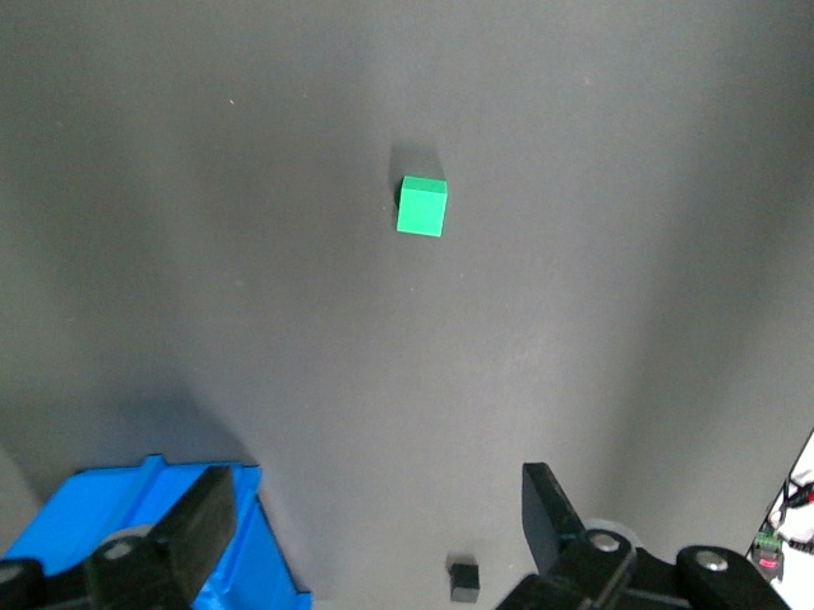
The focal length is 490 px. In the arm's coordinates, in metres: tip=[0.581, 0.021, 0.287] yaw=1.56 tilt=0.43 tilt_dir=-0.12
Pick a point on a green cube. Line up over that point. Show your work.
Green cube: pixel (422, 205)
Spot straight below the gripper: (411, 225)
Offset right in the picture ≈ 0.009 m
Offset up in the picture ≈ 0.017 m
Picture right, in the arm's axes = (cos(yaw), sin(yaw)) = (cos(1.56), sin(1.56)) = (0.011, 1.000)
Picture up, in the arm's axes = (-sin(yaw), cos(yaw)) = (-1.000, 0.011)
Move = offset right × picture right + offset up × picture up = 0.009 × (0.011, 1.000) + 0.017 × (-1.000, 0.011) = (-0.017, 0.009) m
Target = tip + move = (0.581, 0.021) + (-0.017, 0.009) = (0.564, 0.030) m
Length of the move = √((-0.017)² + 0.009²) = 0.019 m
Lined up already (within 0.02 m)? 0.019 < 0.02, so yes
